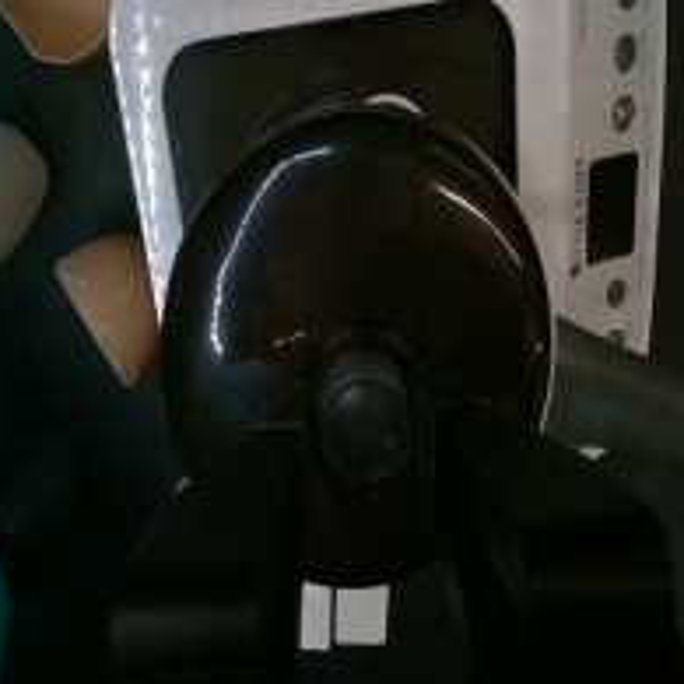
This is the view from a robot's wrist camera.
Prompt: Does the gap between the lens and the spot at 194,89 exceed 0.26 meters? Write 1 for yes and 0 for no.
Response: 0

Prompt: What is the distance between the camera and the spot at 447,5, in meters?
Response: 0.17 meters.

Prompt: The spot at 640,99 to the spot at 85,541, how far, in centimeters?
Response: 28 centimeters.

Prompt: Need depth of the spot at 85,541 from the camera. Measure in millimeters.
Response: 278 millimeters.

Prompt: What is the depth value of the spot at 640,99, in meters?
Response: 0.19 meters.

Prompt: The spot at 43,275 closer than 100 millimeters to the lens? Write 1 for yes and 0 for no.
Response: 0

